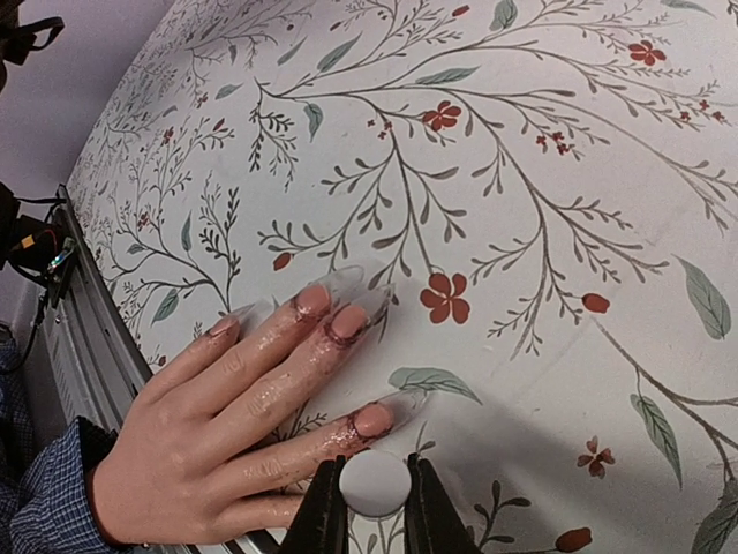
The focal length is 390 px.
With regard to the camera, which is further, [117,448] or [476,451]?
[117,448]

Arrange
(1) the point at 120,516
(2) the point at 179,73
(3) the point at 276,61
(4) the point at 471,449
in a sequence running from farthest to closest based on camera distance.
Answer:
1. (2) the point at 179,73
2. (3) the point at 276,61
3. (1) the point at 120,516
4. (4) the point at 471,449

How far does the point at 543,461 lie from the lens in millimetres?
97

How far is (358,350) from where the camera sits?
13.9 centimetres

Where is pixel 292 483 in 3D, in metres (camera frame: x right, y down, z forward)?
(-0.029, 0.076, 0.128)

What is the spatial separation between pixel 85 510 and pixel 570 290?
0.24m

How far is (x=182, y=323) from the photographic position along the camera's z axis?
20.0 centimetres

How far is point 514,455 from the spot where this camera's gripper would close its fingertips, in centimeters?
4.2

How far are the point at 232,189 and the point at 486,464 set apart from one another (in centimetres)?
18.3

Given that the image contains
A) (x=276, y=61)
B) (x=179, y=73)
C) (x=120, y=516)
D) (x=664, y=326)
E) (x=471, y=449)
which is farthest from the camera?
(x=179, y=73)

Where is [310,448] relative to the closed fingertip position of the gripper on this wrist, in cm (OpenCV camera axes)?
(-2.1, 0.6, 2.9)

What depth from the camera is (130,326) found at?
9.22 inches

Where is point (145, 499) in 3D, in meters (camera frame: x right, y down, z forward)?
(-0.100, 0.100, 0.136)

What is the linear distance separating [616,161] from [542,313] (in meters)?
0.06

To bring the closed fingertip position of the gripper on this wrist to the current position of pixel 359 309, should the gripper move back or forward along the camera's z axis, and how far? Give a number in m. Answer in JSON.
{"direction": "forward", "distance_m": 0.030}

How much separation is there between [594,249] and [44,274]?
0.52 metres

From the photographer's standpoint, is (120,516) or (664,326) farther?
(120,516)

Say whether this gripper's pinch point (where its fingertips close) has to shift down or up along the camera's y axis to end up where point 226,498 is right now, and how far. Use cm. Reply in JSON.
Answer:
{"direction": "down", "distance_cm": 3.3}

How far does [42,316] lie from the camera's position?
0.39 meters

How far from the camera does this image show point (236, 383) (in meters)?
0.14

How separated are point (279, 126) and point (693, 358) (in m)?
0.21

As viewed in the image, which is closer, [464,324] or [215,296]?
[464,324]

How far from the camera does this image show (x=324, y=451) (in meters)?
0.12

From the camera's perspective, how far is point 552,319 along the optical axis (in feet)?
0.35

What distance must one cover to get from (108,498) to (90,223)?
31.1 centimetres

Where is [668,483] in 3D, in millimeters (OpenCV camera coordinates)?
(82, 57, 76)

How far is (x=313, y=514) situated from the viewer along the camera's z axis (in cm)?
6.7
